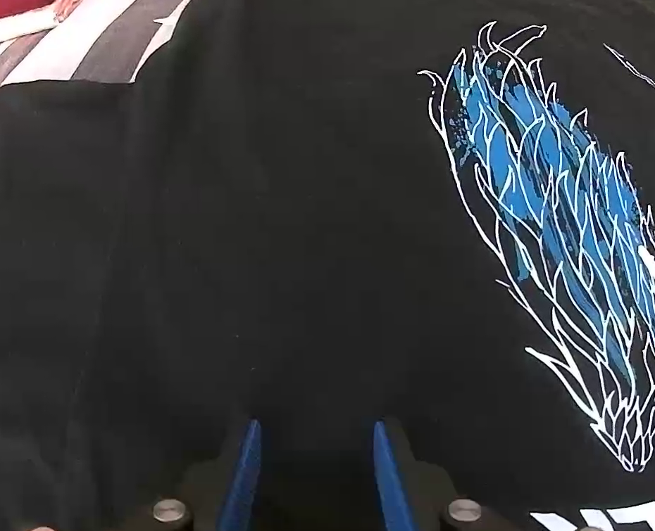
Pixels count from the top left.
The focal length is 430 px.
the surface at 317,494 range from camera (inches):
4
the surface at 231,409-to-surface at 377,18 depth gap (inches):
3
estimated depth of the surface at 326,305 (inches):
5
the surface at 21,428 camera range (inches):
4
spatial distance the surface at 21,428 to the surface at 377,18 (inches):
9
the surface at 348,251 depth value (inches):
6
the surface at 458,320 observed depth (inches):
5
